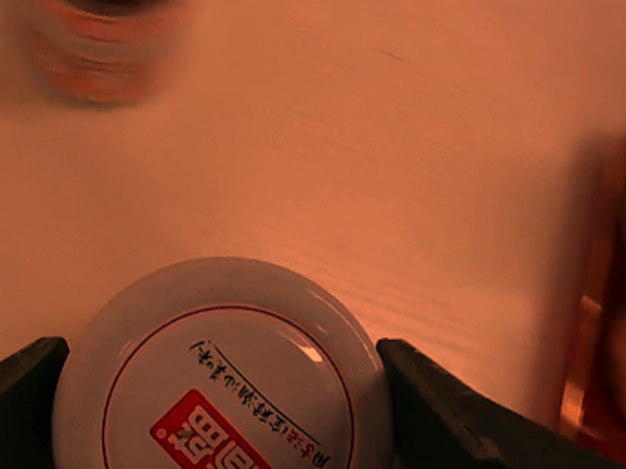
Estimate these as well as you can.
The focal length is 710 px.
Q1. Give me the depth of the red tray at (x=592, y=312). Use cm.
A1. 30.7 cm

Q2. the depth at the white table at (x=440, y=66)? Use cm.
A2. 32.0 cm

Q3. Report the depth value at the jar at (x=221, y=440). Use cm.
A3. 11.6 cm

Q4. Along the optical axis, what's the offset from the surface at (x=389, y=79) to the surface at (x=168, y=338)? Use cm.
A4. -18.9 cm

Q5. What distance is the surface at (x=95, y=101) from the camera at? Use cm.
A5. 25.8 cm

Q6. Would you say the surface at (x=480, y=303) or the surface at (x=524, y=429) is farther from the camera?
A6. the surface at (x=480, y=303)

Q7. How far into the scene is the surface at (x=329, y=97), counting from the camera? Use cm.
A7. 29.9 cm

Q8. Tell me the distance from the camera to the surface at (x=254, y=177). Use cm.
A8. 28.0 cm

